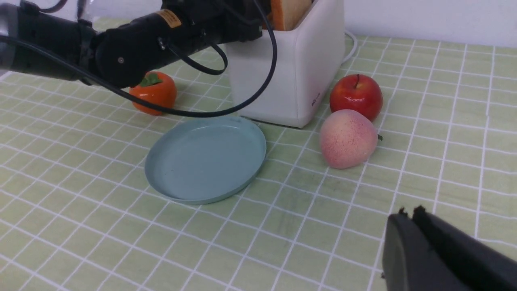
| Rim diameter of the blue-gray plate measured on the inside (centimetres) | 17.6 cm |
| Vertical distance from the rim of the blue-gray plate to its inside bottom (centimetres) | 1.4 cm |
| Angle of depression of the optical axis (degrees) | 42 deg |
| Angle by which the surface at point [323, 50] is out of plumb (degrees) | 0 deg |
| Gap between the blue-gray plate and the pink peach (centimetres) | 9.0 cm |
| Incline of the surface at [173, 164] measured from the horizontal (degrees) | 4 deg |
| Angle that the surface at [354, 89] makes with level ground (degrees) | 18 deg |
